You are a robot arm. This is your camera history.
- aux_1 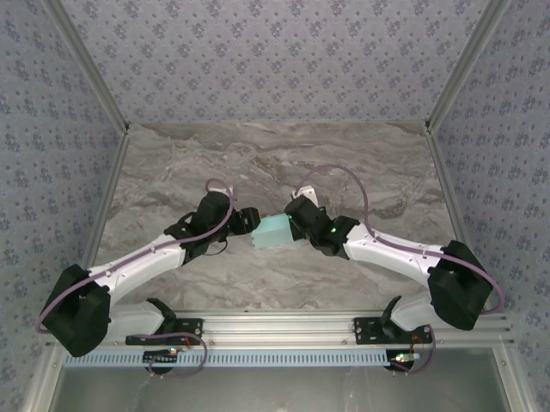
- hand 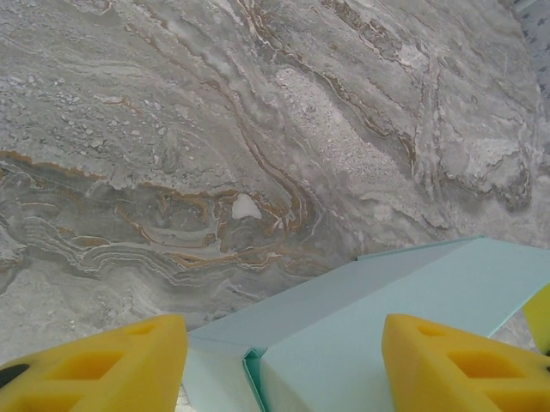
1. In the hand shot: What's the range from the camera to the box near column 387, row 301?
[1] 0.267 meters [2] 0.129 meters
2
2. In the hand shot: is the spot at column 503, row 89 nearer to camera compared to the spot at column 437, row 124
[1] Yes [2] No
2
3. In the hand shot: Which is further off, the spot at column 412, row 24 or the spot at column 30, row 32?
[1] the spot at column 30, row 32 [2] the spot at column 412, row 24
2
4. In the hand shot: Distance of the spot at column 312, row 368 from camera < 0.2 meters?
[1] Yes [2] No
1
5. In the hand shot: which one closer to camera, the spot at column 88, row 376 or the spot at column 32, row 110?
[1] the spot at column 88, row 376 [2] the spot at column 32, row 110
1
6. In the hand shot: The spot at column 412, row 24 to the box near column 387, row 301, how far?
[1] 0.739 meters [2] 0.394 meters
2
